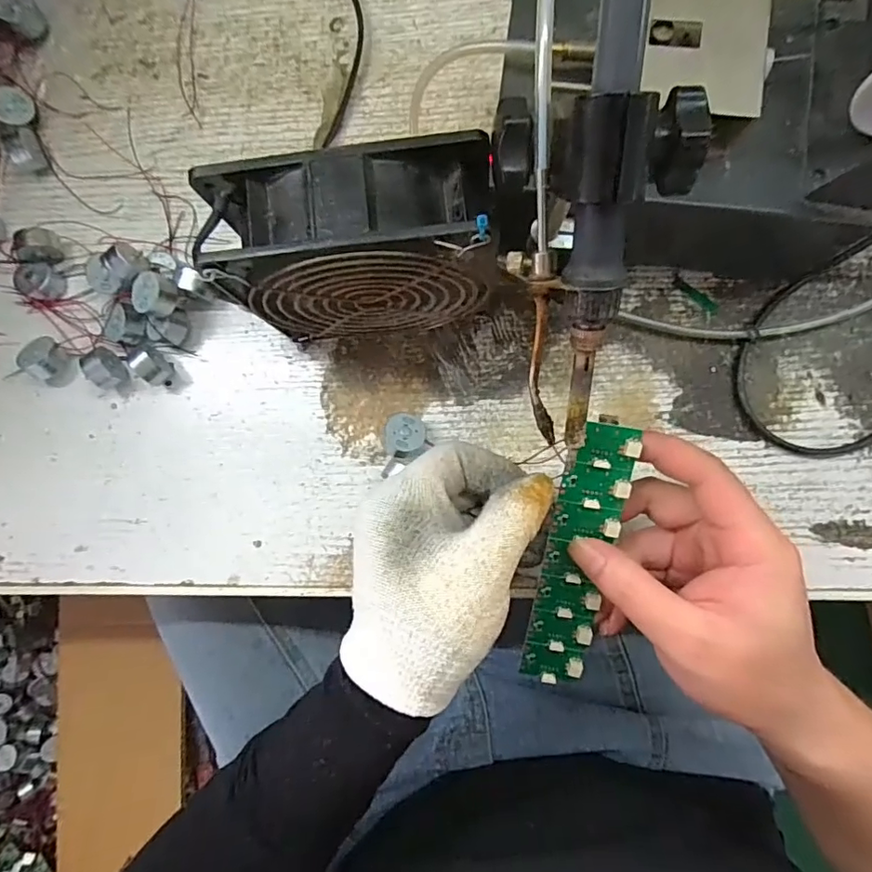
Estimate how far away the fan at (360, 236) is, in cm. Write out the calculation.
Edges: (191, 257), (490, 226)
Real span ≈ 14.9 cm
Span in the image = √((490 - 191)² + (257 - 226)²) = 301 px
Focal length ≈ 520 px
Depth = focal length × real span / span in the image = 520 × 14.9 / 301 = 25.7 cm
